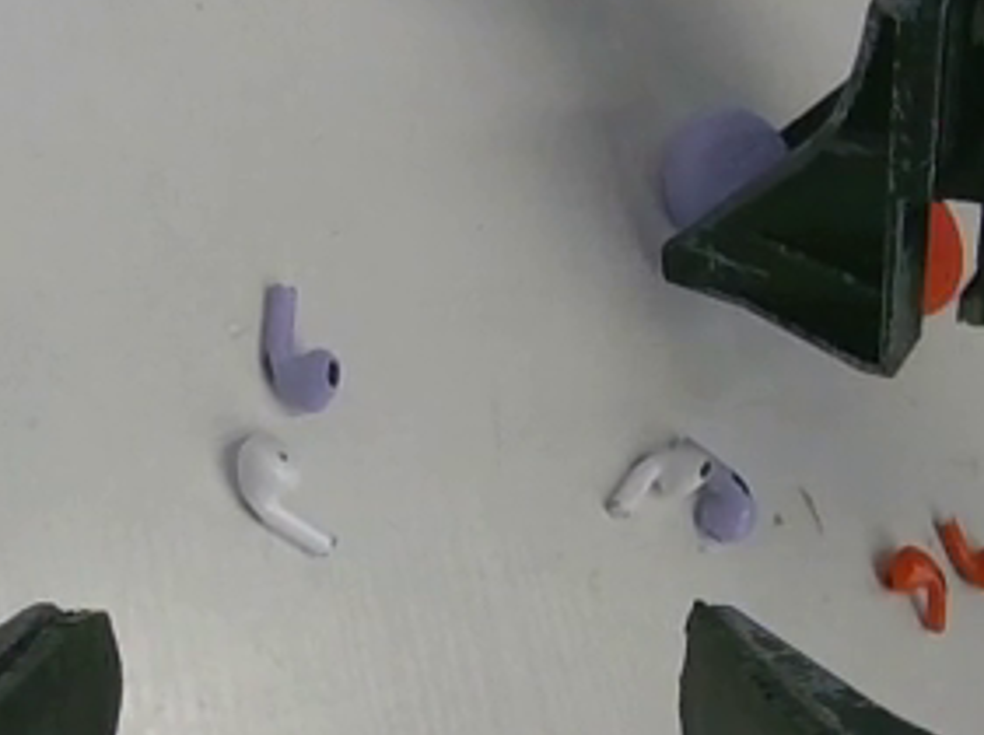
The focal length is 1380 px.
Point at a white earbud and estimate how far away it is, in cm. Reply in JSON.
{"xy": [264, 463], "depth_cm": 31.7}
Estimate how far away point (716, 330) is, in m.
0.420
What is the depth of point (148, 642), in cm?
30.3
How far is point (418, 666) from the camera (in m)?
0.340
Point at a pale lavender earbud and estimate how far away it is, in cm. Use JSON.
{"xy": [302, 376], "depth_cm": 32.6}
